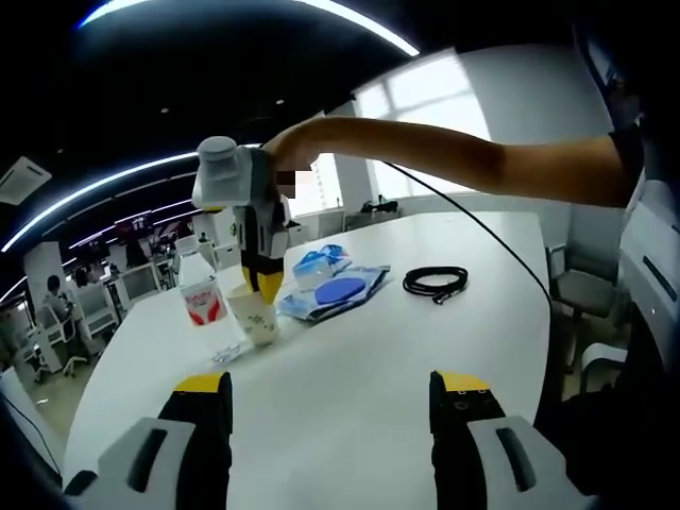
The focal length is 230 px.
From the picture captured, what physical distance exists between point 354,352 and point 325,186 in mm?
4252

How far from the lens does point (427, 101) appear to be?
199.8cm

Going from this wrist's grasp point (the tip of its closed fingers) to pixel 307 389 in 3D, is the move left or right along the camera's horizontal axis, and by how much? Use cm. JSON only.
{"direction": "left", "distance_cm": 2.8}

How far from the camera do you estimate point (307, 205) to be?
4750 millimetres

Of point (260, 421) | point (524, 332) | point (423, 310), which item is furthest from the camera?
point (423, 310)

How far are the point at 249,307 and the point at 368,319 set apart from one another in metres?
0.18

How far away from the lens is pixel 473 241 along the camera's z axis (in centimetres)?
65.1

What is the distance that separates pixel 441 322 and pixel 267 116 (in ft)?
14.78

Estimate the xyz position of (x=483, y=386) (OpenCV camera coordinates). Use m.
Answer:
(0.070, 0.056, 0.079)

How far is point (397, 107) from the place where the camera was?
236.2 centimetres

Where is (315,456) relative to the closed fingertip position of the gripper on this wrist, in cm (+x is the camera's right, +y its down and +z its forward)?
(-1.4, 9.6, 0.4)

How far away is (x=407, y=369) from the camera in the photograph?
212 mm

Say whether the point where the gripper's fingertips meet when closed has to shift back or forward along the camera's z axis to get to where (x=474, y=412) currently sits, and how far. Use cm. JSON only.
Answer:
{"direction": "back", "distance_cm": 6.2}

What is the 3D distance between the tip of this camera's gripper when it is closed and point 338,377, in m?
0.12

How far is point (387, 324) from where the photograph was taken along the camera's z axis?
30.9 centimetres

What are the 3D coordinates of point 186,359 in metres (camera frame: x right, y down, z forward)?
(-0.243, 0.148, 0.281)

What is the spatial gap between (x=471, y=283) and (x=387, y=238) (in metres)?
0.63

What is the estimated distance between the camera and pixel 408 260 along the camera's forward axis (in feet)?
1.93

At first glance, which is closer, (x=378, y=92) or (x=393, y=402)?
(x=393, y=402)

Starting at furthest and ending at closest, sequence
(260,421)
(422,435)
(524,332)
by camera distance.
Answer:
(524,332) → (260,421) → (422,435)

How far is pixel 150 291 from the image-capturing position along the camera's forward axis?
1979mm

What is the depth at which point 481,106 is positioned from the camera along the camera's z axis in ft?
4.96

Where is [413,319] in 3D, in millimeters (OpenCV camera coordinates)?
(112, 74, 307)

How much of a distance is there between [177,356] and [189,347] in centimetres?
3.0

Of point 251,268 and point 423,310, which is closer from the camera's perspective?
point 251,268

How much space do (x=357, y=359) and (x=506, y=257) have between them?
47.1 centimetres

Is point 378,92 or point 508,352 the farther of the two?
point 378,92
